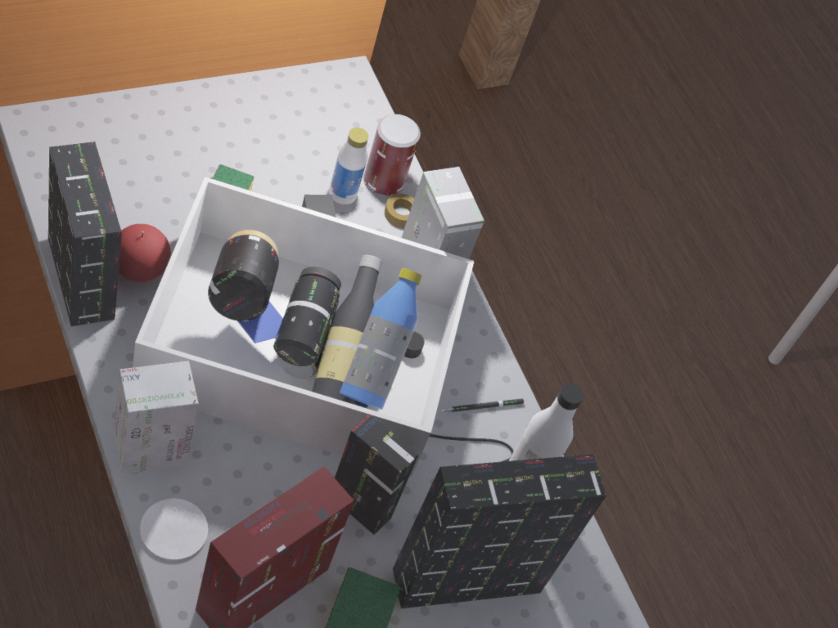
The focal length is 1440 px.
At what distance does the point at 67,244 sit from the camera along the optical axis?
74.79 inches

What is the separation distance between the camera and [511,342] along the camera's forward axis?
3175mm

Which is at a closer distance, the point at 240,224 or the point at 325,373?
the point at 325,373

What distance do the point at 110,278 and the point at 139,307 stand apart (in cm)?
11.3

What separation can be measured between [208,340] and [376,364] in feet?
0.887

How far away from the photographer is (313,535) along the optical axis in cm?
170.0

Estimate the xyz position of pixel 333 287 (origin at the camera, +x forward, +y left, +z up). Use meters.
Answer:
(1.981, 0.117, 0.036)

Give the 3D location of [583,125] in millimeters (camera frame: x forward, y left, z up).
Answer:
(3610, -410, 472)

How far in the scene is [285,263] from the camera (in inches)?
84.05

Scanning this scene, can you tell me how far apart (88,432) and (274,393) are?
105.2cm

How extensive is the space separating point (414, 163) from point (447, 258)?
29.8 centimetres

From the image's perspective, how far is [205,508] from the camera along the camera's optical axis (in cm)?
188.4

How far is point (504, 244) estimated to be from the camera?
333.2 centimetres

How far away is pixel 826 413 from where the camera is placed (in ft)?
10.663

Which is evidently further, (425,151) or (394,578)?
(425,151)

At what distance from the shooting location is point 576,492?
5.540ft

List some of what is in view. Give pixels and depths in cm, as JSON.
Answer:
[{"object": "cap", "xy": [415, 346], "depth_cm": 207.3}, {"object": "can", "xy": [391, 154], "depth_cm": 217.5}]
